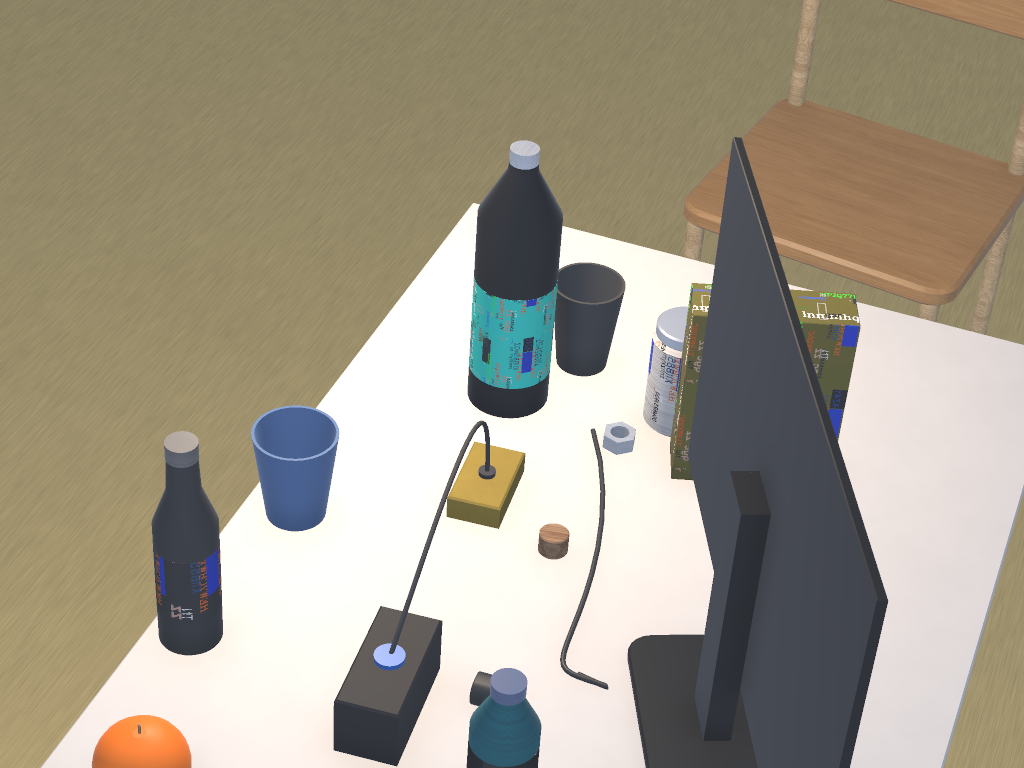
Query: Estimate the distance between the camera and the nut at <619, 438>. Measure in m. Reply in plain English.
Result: It's roughly 2.18 m from the lens.
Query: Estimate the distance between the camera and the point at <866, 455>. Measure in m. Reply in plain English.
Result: It's roughly 2.21 m from the lens.
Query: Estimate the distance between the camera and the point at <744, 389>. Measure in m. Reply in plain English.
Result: It's roughly 1.81 m from the lens.
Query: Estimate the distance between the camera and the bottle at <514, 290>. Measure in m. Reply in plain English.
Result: It's roughly 2.12 m from the lens.
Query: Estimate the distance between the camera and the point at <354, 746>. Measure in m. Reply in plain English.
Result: It's roughly 1.82 m from the lens.
